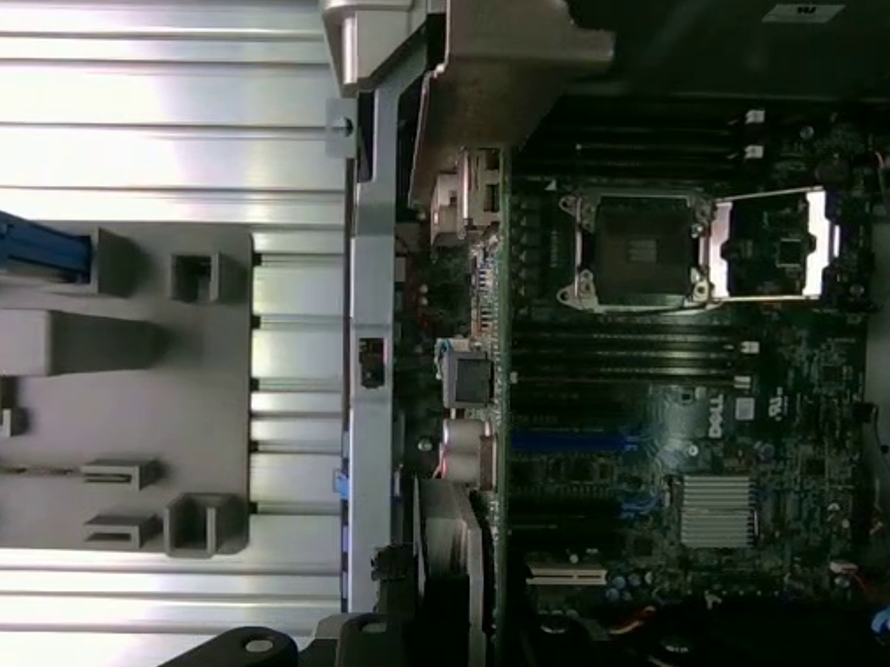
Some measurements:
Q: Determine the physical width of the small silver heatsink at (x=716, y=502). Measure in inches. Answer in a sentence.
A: The width of the small silver heatsink at (x=716, y=502) is 1.8 inches.
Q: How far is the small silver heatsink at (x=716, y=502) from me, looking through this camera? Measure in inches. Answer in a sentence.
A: The small silver heatsink at (x=716, y=502) has a depth from the camera of 16.7 inches.
